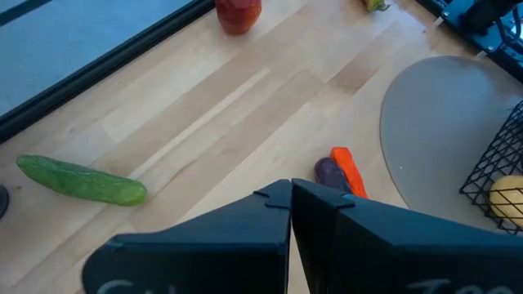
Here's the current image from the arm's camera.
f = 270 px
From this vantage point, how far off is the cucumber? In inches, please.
13 in
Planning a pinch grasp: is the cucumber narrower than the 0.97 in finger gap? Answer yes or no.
no
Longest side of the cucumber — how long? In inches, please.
6 in
